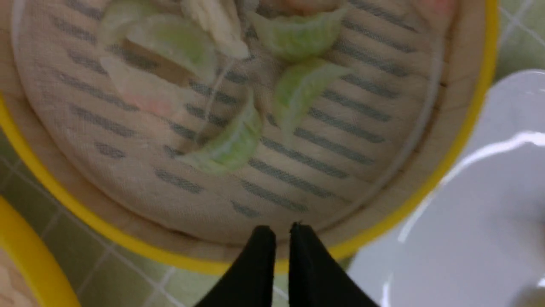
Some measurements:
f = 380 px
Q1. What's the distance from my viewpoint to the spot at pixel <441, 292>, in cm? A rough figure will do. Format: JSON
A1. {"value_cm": 24}

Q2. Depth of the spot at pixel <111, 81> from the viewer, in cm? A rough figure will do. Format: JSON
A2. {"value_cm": 21}

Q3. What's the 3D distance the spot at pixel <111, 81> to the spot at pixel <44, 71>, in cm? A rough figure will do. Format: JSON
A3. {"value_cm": 3}

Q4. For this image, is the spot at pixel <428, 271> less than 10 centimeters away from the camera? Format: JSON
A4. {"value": false}

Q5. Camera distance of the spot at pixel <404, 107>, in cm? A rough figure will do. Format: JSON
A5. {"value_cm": 21}

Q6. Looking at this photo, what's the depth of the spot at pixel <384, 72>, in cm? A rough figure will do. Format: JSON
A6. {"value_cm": 21}

